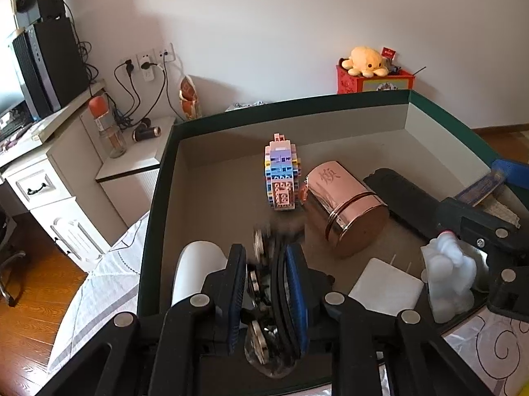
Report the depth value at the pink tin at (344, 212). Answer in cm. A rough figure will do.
approximately 15cm
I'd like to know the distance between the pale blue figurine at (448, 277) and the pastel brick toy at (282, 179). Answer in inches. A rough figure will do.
approximately 5in
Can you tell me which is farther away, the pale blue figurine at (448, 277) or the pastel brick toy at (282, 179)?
the pastel brick toy
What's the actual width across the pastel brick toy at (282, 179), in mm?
approximately 25mm
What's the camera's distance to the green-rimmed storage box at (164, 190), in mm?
approximately 175mm
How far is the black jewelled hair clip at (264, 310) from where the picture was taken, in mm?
approximately 100mm
